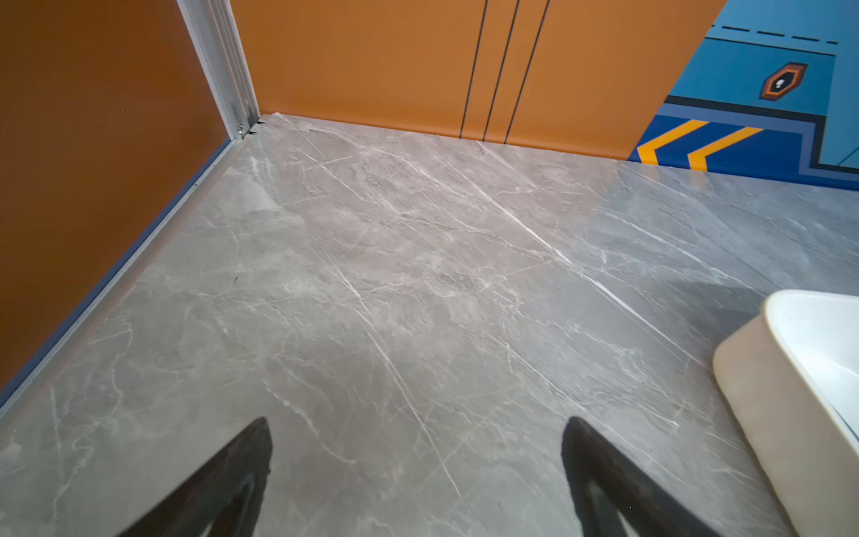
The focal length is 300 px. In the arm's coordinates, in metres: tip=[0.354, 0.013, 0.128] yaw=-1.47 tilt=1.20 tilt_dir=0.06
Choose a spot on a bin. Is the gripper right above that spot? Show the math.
Bin: at (766, 372)
Where the gripper would land: (401, 493)
Error right in the image ≈ 0.239 m
Error up in the image ≈ 0.056 m
Image right, in the arm's axes = (cos(yaw), sin(yaw)) = (cos(-1.47), sin(-1.47)) = (0.101, -0.995)
Image up, in the arm's axes = (-sin(yaw), cos(yaw)) = (0.995, 0.101)
Move = error right × image right + error up × image up = 0.239 × (0.101, -0.995) + 0.056 × (0.995, 0.101) = (0.080, -0.232) m
Goal = tip + move = (0.354, 0.013) + (0.080, -0.232) = (0.434, -0.219) m
Length of the move = √(0.080² + (-0.232)²) = 0.245 m
Lined up (within 0.02 m)? 0.245 ≥ 0.02, so no
